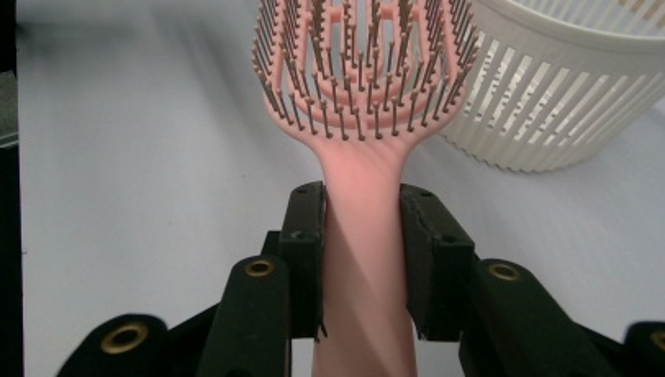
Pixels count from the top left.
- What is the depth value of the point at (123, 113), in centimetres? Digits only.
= 25.6
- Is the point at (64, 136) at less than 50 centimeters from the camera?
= yes
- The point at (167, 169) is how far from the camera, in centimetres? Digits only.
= 22.9
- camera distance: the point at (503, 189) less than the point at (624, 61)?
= no
